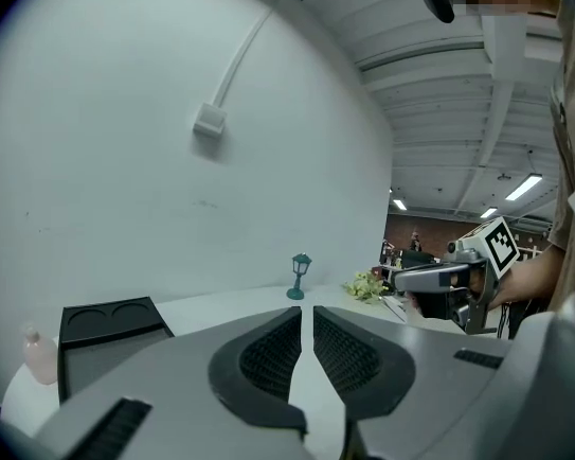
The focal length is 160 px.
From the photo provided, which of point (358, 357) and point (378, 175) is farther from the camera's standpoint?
point (378, 175)

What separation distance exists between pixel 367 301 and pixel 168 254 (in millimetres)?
798

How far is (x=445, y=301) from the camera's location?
6.09 inches

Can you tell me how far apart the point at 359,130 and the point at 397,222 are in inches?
193.87

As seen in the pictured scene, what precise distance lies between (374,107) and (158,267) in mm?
2123

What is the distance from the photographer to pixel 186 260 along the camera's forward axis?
0.48 metres

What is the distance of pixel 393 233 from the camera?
188.58 inches

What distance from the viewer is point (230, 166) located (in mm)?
534

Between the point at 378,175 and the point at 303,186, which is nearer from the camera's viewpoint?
the point at 303,186

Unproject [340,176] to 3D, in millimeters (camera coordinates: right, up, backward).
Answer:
(348, 359, -988)

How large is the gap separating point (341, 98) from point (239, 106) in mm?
831

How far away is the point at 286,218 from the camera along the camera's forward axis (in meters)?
0.74

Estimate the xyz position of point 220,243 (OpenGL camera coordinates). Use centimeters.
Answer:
(-23.8, -4.7, -55.2)

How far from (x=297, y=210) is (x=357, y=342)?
2.383 ft

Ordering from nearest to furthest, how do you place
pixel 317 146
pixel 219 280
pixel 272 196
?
1. pixel 219 280
2. pixel 272 196
3. pixel 317 146

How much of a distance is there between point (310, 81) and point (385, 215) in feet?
5.63

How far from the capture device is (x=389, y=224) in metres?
4.92

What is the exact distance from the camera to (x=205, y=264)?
0.52 metres

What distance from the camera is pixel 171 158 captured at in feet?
1.33

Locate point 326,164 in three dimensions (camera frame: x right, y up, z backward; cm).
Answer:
(22.6, 38.7, -87.8)

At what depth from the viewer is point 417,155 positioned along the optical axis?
215.8cm

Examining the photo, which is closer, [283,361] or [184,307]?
[283,361]

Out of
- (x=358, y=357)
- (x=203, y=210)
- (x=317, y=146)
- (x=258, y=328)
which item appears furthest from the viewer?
(x=317, y=146)
